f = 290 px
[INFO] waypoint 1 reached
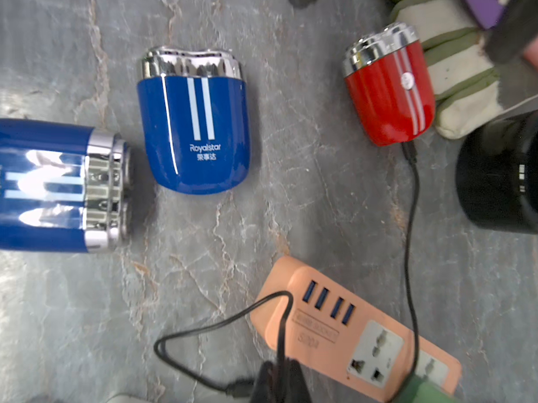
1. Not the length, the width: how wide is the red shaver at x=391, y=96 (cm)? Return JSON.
{"value_cm": 5.2}
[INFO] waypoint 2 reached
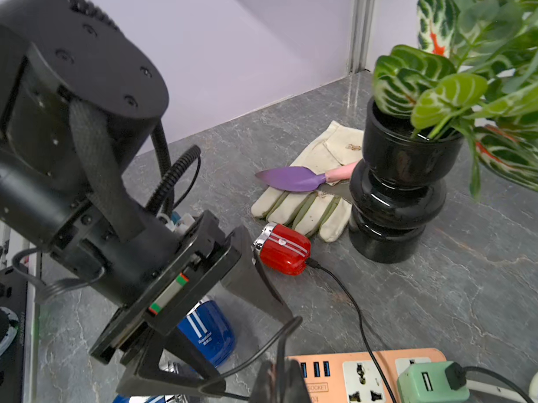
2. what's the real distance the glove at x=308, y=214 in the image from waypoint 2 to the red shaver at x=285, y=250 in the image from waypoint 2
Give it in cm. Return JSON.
{"value_cm": 8.5}
